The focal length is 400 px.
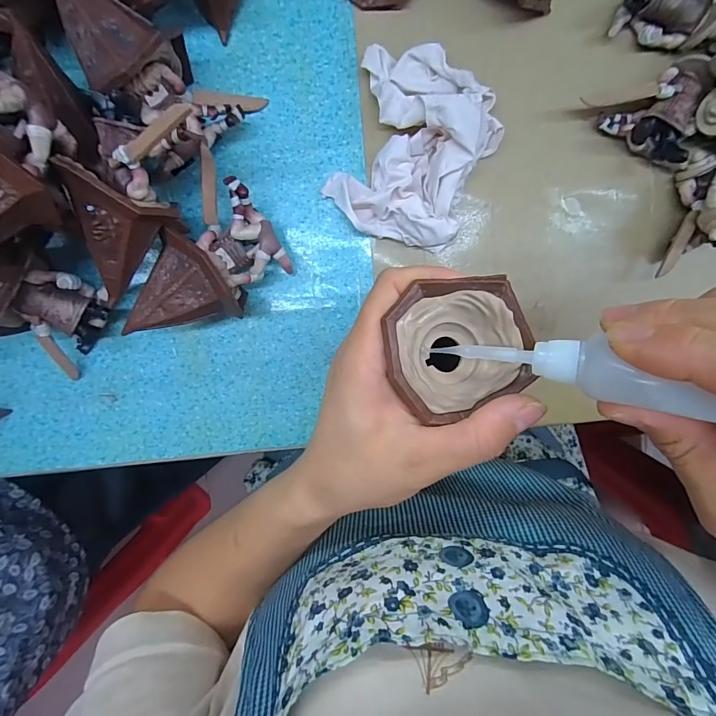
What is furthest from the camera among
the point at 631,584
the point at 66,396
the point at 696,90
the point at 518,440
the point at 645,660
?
the point at 518,440

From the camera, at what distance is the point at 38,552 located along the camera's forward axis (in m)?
0.487

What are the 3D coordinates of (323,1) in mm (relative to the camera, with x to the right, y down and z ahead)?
(-21, -227, 254)

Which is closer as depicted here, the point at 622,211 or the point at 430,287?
the point at 430,287

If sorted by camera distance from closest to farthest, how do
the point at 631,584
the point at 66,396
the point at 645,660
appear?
the point at 645,660
the point at 631,584
the point at 66,396

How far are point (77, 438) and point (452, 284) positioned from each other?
295 millimetres

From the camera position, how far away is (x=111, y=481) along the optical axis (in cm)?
61.9

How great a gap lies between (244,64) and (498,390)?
259 mm

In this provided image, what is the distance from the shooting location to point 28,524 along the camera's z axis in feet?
1.641

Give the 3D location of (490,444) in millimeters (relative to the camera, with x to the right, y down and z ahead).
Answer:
(54, 35, 163)

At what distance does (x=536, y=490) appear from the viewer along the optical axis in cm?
28.2

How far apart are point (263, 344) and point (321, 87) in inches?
6.92

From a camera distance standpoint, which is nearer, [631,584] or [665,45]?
[631,584]

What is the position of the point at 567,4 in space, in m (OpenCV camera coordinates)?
(0.135, -0.228, 0.255)

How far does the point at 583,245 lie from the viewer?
0.934 feet

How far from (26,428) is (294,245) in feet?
0.783

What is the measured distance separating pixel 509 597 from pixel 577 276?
220mm

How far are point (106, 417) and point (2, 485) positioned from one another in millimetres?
362

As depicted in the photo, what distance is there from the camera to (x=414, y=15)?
254mm

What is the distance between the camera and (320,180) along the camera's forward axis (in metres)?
0.273

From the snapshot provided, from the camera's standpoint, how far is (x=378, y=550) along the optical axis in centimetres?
21.3

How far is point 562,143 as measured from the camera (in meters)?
0.269

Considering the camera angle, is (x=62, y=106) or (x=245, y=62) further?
(x=245, y=62)
